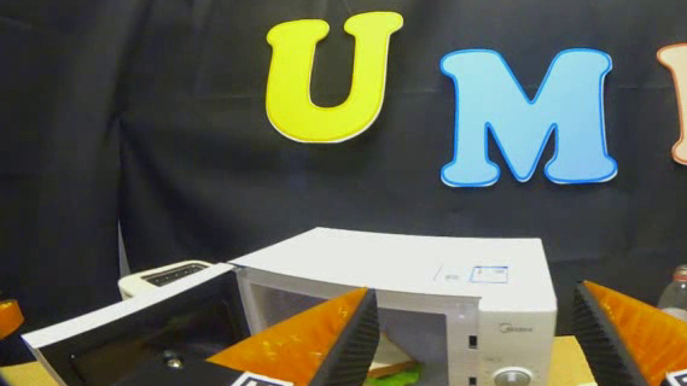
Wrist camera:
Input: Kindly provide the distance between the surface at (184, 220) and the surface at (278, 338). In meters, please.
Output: I get 0.913 meters.
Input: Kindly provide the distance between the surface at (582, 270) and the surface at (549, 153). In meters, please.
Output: I get 0.273 meters.
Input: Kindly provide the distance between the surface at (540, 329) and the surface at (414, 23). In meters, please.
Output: I get 0.681 meters.
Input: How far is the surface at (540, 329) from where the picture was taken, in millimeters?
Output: 336 millimeters or so.
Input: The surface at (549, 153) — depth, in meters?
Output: 0.645 meters or so.
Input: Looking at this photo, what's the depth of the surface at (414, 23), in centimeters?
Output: Around 71.7 centimeters.
